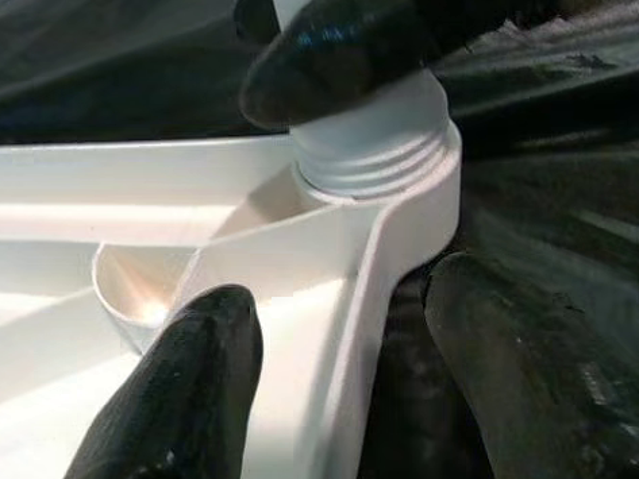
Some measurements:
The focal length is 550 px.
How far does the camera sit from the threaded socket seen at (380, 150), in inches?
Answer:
6
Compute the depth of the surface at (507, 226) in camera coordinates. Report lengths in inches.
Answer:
7
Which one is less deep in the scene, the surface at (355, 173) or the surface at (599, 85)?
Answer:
surface at (355, 173)
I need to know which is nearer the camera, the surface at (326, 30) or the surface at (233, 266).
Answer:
surface at (326, 30)
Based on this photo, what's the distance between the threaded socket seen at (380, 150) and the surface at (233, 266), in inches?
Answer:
2
